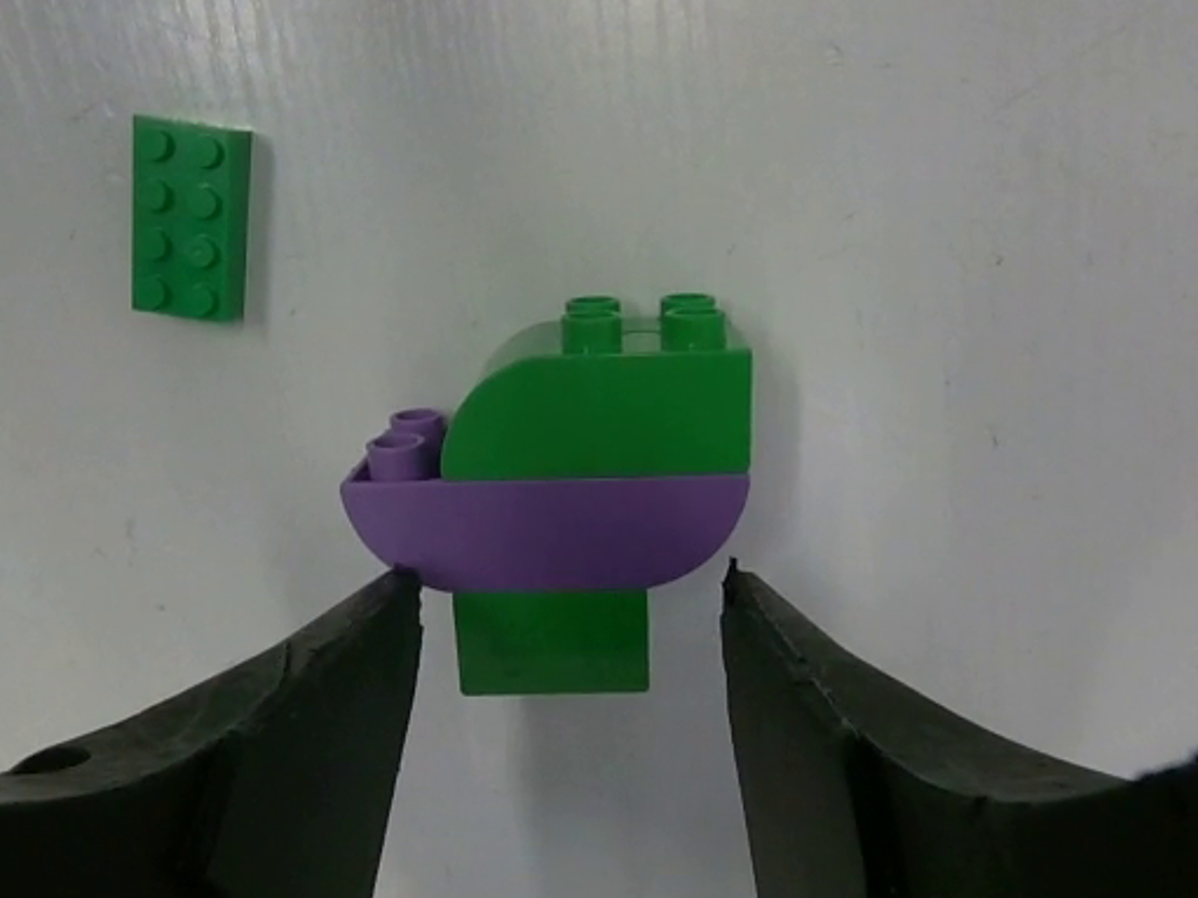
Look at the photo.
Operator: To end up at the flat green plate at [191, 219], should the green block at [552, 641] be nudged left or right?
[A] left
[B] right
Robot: A
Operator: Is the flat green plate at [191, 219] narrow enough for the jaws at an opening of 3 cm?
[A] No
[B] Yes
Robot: B
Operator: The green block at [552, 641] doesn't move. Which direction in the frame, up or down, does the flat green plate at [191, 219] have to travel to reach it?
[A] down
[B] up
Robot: A
